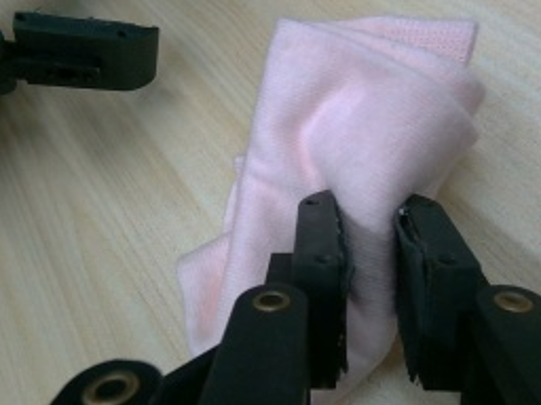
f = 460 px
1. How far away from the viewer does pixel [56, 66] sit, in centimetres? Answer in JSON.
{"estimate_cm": 14.9}
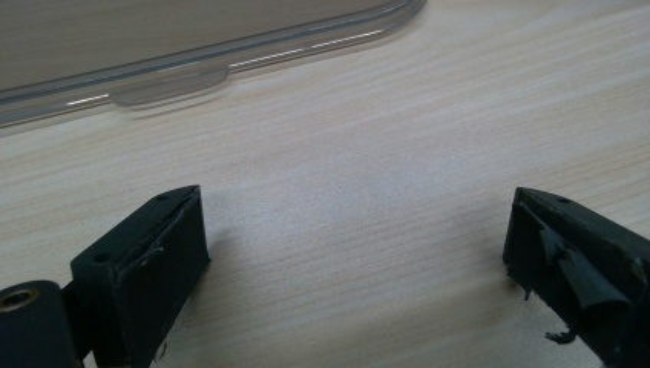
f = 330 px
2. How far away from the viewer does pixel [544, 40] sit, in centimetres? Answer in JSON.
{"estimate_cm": 14.0}
